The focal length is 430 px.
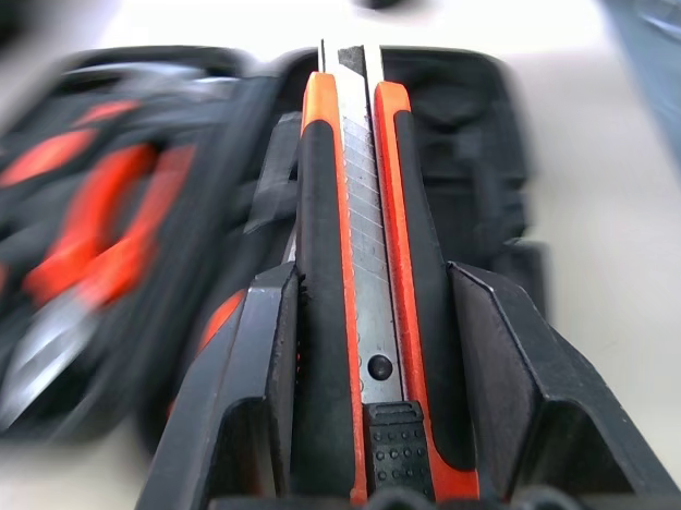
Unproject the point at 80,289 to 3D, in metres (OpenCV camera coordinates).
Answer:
(-0.107, 0.014, 0.175)

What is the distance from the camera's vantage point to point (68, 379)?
6.13 inches

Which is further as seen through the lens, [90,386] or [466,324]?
[90,386]

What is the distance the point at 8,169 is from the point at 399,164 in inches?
8.52

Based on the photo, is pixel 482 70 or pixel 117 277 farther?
pixel 482 70

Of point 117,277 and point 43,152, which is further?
point 43,152

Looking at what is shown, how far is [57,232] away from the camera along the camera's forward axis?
192 millimetres

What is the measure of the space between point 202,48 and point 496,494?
290 millimetres

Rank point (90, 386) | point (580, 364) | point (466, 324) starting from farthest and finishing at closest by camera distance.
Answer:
point (90, 386) → point (466, 324) → point (580, 364)

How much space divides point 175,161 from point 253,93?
0.061m

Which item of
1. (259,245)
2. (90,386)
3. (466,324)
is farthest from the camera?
(259,245)

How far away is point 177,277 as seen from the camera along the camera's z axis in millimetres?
171

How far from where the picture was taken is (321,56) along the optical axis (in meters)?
0.142

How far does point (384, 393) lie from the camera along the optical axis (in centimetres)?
8.5

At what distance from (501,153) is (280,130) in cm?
11.4

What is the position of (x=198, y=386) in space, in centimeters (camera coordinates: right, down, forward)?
(-2.0, 1.9, 6.0)

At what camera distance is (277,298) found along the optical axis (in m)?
0.073

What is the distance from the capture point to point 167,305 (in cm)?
16.4

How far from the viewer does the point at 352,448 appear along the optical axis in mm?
70

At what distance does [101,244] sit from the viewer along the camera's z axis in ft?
0.614

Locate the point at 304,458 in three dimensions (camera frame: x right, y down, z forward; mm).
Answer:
(-6, 33, 70)

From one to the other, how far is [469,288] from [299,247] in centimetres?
3.7

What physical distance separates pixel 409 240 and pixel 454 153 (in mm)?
134
